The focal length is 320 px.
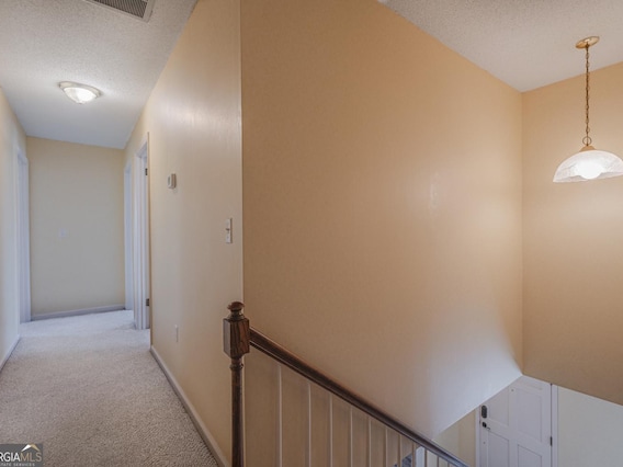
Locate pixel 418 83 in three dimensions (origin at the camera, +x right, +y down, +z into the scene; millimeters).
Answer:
(730, -1017, 2162)

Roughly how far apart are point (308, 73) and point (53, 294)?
193 inches

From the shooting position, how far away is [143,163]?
3809 millimetres

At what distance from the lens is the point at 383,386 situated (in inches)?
77.4

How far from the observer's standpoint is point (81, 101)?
9.85 ft

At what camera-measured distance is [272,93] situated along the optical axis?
1.53 metres

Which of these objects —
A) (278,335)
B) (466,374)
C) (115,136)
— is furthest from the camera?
(115,136)

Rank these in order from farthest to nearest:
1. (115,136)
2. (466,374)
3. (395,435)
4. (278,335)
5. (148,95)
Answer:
(115,136) → (148,95) → (466,374) → (395,435) → (278,335)

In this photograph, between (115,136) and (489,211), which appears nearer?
(489,211)

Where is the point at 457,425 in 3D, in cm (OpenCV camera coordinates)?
(236, 309, 509)

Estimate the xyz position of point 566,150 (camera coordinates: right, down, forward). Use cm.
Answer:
(228, -74, 279)

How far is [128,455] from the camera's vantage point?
68.3 inches

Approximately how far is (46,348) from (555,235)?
16.4ft

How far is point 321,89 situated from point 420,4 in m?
0.90

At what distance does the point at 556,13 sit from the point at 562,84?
1.10m

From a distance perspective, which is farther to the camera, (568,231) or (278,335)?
(568,231)

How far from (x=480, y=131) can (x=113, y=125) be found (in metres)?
4.03

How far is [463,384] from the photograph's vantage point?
2473mm

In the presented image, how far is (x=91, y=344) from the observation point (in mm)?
3416

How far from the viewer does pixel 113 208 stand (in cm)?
499

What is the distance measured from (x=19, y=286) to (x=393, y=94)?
4.68 m

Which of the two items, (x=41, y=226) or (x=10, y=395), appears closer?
(x=10, y=395)

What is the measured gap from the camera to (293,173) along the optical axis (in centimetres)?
160
